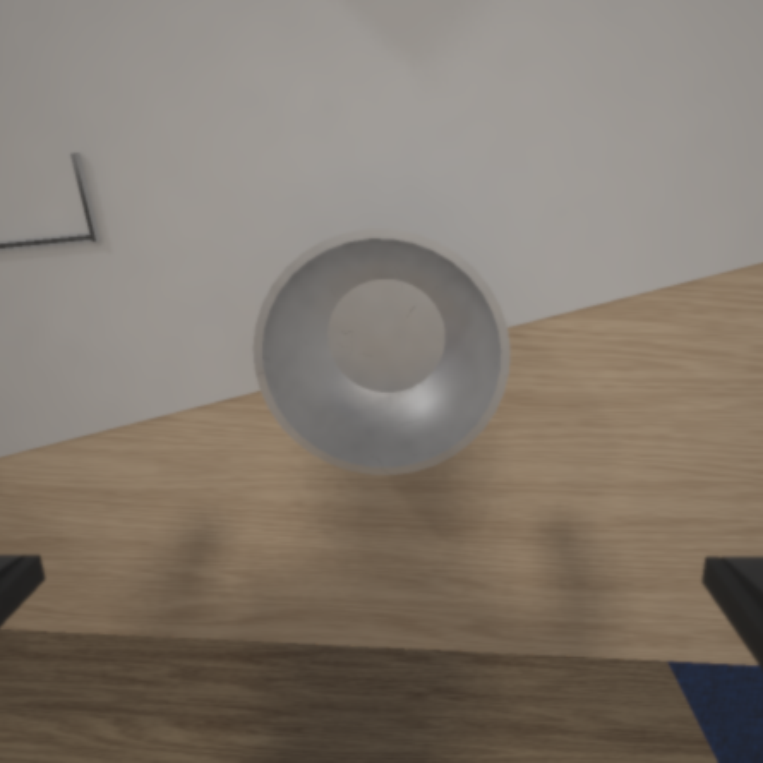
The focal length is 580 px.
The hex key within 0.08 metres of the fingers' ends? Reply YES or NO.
NO.
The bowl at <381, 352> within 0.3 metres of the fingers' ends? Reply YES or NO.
YES.
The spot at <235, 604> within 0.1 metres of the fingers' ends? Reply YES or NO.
NO.
